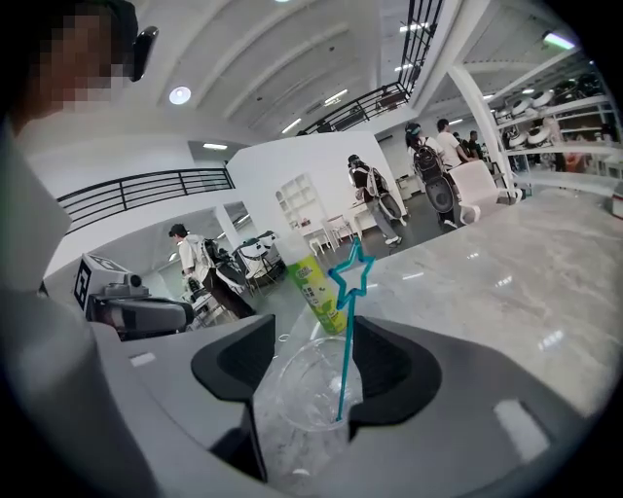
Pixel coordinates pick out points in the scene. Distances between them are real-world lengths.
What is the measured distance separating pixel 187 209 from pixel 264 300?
9.183 ft

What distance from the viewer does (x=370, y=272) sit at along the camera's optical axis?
46.1 cm

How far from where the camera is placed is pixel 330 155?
9.532 ft

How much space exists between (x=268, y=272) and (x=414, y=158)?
3256mm

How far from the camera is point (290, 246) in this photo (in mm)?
257

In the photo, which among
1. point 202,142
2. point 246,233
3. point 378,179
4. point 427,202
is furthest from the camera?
point 246,233

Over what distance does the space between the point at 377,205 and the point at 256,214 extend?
3334mm

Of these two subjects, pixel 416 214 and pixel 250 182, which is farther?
pixel 250 182

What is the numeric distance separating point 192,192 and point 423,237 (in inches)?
206.35

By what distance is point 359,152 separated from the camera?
2703 millimetres

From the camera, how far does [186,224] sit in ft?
11.921

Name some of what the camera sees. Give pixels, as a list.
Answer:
- teal star stick (348, 342)
- clear plastic cup (310, 387)

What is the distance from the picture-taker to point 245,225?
6.916 m

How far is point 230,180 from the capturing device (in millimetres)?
4098

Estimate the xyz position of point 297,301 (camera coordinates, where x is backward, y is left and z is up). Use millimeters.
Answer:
(-2043, 233, -810)

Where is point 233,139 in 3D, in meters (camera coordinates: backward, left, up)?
(-4.705, 3.224, 4.255)

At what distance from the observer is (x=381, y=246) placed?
2.330 metres

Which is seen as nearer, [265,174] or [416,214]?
[416,214]
